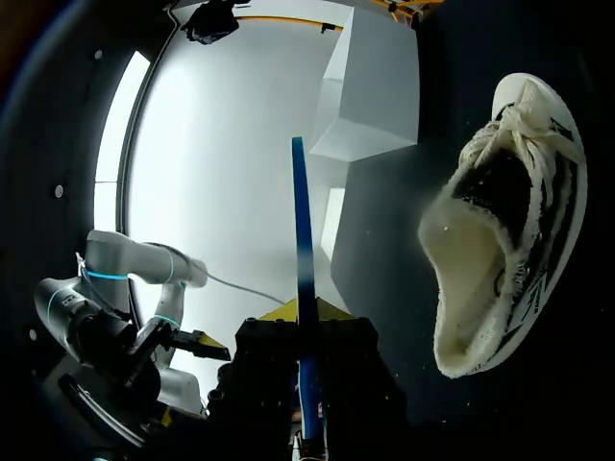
**Question:** Say which is nearer to the lens: pixel [366, 82] or pixel [373, 289].
[a] pixel [366, 82] [b] pixel [373, 289]
**Answer:** a

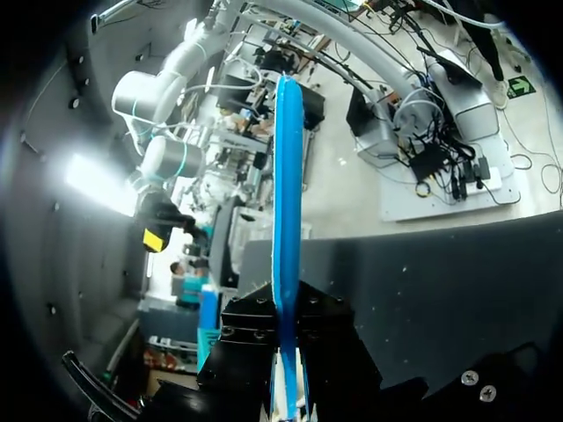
**Question:** Say which is nearer to the lens: pixel [443, 195] or the insole at [287, 201].
[a] the insole at [287, 201] [b] pixel [443, 195]
**Answer:** a

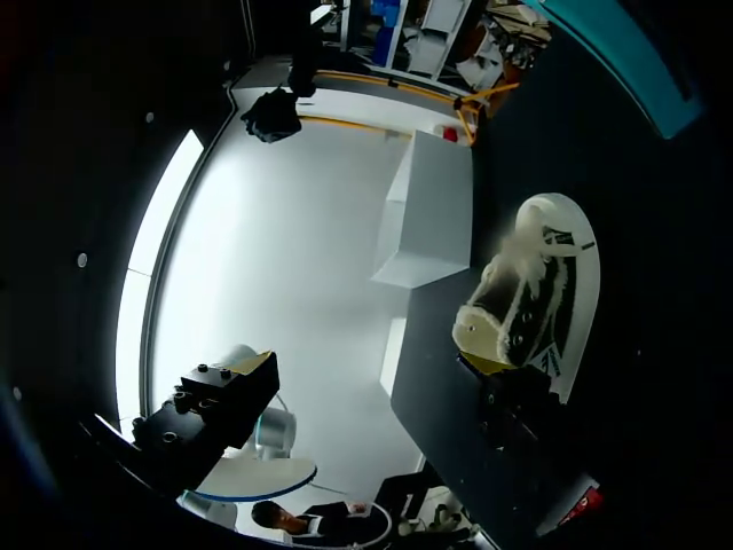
**Question:** Say which is nearer to the lens: the white box at [434, 225] or the shoe at [537, 296].
[a] the white box [b] the shoe
**Answer:** b

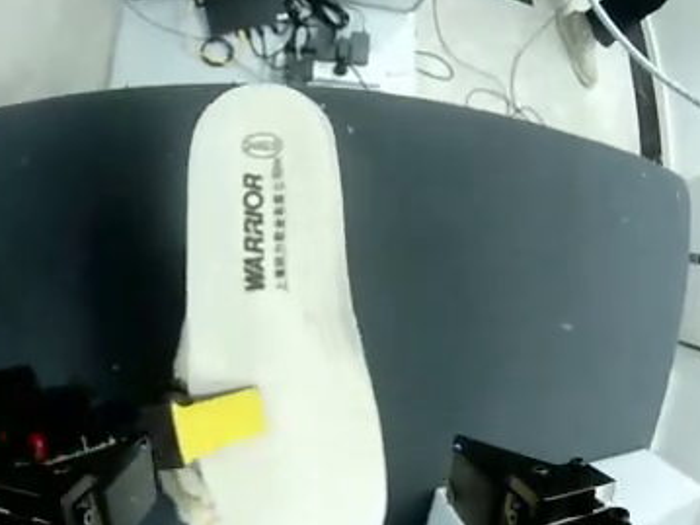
**Question:** Say which is nearer to the lens: the insole at [277, 311] or pixel [166, 373].
[a] pixel [166, 373] [b] the insole at [277, 311]
**Answer:** b

